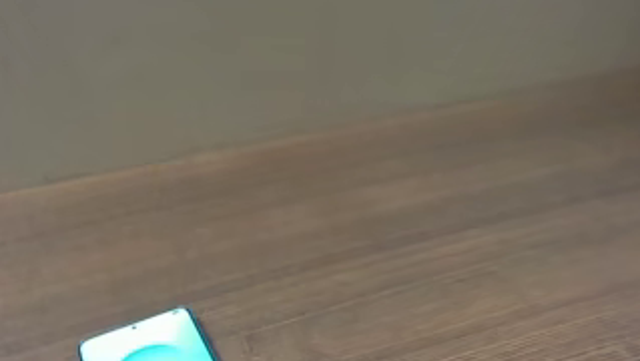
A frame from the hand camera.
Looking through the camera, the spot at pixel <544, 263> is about 431 millimeters away.
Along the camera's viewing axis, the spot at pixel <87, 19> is 555 millimeters out.
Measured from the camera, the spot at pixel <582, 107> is 669 millimeters away.
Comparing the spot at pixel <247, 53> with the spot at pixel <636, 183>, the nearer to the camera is the spot at pixel <636, 183>.
